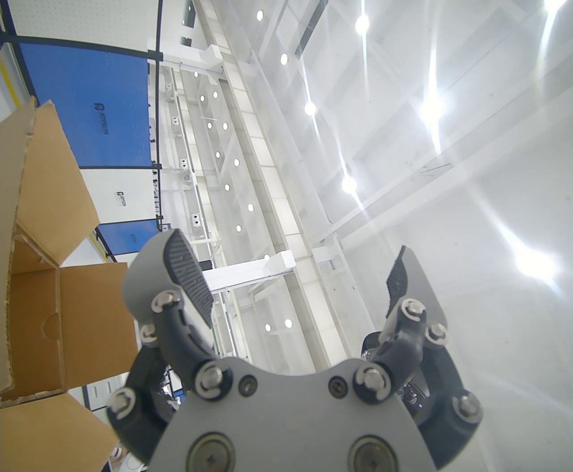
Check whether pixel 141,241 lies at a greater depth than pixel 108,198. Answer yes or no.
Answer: yes
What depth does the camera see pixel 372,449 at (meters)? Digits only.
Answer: 0.04
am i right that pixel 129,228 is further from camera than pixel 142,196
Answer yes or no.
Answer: yes
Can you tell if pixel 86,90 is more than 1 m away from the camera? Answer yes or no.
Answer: yes
